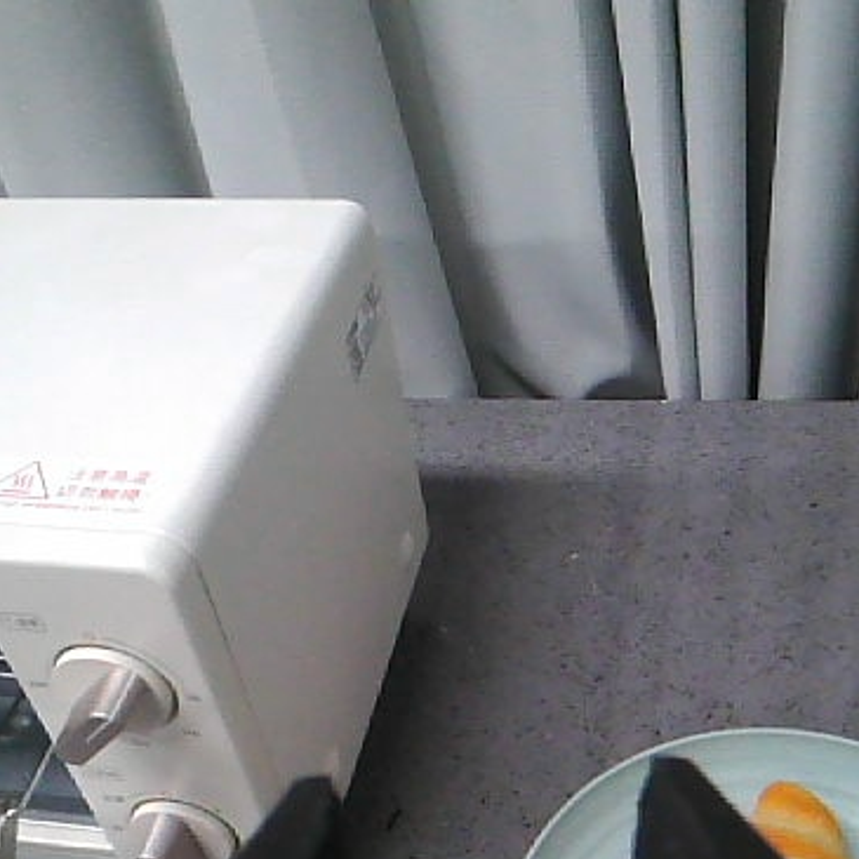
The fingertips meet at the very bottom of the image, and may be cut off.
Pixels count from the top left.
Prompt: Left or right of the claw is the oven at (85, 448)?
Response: Left

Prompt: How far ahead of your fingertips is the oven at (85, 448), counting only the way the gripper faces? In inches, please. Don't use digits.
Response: Nine inches

